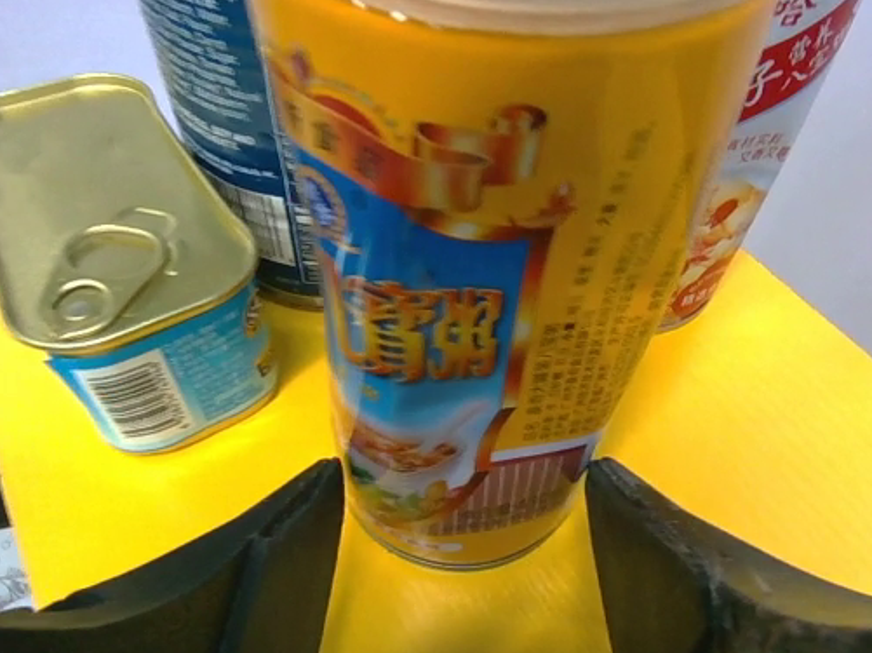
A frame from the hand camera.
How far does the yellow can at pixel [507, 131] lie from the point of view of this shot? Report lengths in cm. 7 cm
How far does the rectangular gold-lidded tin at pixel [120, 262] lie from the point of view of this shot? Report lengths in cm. 16 cm
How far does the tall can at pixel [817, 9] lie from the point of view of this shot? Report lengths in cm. 14 cm
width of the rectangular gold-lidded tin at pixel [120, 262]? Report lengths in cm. 5 cm
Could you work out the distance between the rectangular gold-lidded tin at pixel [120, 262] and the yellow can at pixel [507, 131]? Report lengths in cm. 12 cm
